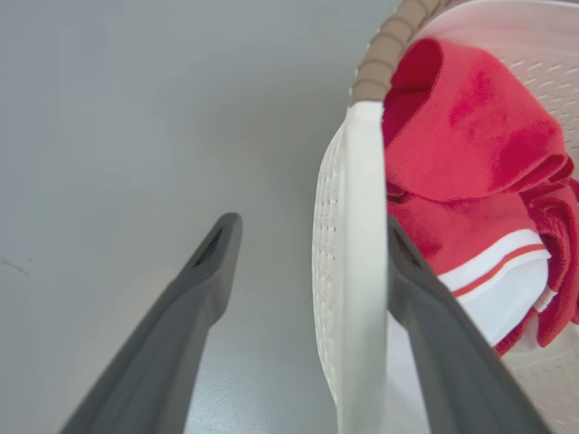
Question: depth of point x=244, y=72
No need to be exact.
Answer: 9 inches

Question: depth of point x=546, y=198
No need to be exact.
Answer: 7 inches

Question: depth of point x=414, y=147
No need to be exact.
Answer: 5 inches

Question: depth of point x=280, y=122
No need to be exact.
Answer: 9 inches

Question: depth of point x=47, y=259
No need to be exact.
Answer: 8 inches

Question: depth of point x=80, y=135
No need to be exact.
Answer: 8 inches

